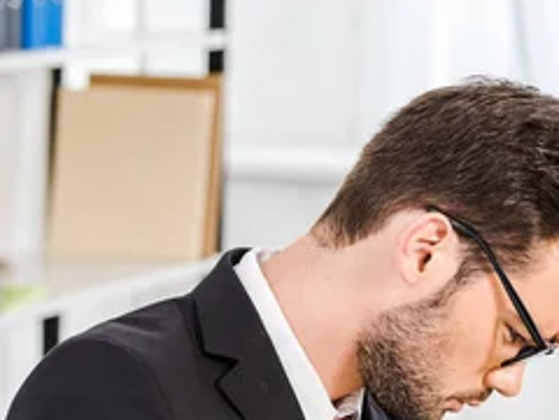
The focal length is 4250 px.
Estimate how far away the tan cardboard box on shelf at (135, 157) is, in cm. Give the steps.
Endpoints: (135, 75), (135, 262)
Real size ≈ 24.2 cm
Apparent size = 262 - 75 = 187 px
Depth = focal length × real size / apparent size = 4250 × 24.2 / 187 = 550.0 cm
